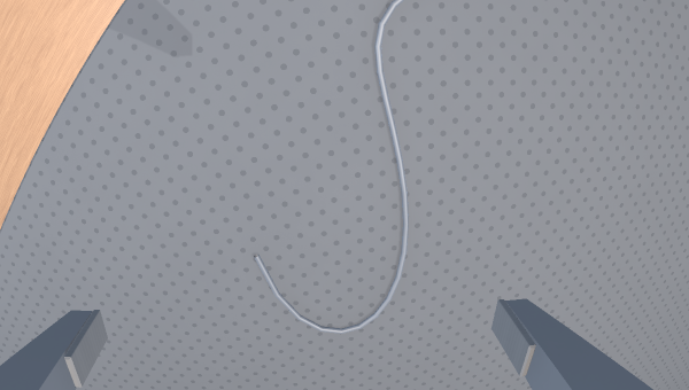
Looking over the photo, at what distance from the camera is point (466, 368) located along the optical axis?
0.368 m

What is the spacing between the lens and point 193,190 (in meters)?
0.278

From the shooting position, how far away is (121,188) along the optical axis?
271 millimetres

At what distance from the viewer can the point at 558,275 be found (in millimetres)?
337

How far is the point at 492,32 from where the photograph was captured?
257 mm

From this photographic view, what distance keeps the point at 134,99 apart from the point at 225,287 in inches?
5.69

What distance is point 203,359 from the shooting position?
0.335 metres

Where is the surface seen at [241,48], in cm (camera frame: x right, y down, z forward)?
(-5.8, -8.5, 24.6)

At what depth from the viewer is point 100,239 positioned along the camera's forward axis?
28.4 centimetres

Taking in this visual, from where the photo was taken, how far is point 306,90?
0.260 m

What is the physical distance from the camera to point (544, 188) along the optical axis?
30.4cm

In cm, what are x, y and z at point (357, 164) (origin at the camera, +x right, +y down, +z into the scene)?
(0.8, -1.9, 28.2)

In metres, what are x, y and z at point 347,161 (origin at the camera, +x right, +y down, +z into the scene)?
(0.002, -0.021, 0.281)
